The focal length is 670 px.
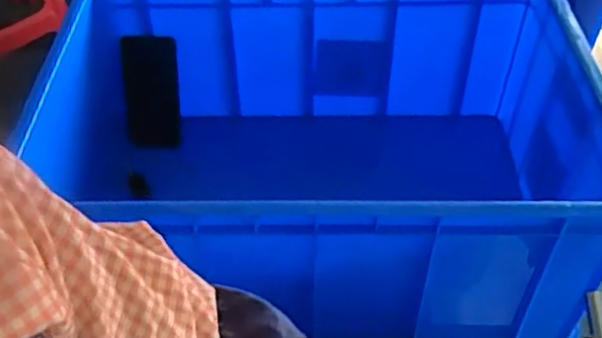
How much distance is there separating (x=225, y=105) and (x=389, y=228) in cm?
49.3

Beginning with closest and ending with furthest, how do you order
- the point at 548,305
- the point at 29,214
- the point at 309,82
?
the point at 29,214
the point at 548,305
the point at 309,82

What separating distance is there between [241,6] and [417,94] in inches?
11.81

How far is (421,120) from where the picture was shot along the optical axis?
104.7cm

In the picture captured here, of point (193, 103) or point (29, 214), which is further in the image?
point (193, 103)

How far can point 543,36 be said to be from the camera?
2.635 feet

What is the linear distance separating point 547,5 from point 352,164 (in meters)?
0.376

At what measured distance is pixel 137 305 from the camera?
0.959ft

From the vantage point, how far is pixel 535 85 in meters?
0.852

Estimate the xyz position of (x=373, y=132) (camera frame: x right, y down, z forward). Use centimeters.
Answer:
(11.4, -5.7, 106.0)

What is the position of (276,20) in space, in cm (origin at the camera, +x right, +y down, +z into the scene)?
(-3.4, -20.7, 92.9)

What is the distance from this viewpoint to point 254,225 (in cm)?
62.0

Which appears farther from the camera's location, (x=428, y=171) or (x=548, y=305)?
(x=428, y=171)

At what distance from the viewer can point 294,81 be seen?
101.3cm

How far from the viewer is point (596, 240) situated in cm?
62.3

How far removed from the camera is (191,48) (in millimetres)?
969

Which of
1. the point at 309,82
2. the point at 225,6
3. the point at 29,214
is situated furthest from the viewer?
the point at 309,82

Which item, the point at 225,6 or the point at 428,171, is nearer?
the point at 225,6

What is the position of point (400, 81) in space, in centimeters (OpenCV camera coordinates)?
(15.0, -13.1, 101.0)

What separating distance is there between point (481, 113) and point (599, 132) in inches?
13.89

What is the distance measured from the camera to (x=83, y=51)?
0.947m

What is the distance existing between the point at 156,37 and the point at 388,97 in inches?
14.07

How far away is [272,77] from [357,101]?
0.444ft
